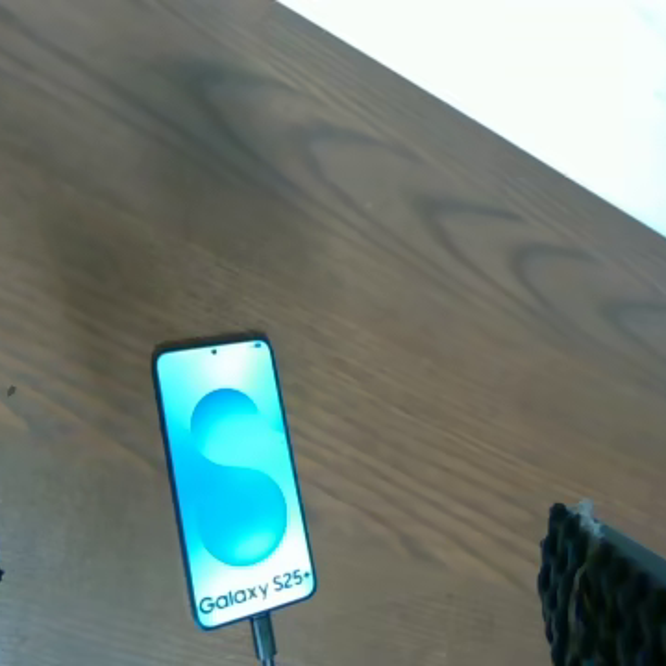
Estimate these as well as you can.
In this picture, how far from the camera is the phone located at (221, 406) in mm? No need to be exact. About 354 millimetres.
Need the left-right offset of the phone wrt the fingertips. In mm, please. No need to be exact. 31 millimetres to the left.
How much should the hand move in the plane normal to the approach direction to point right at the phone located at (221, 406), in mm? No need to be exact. 31 millimetres to the left / 122 millimetres down.
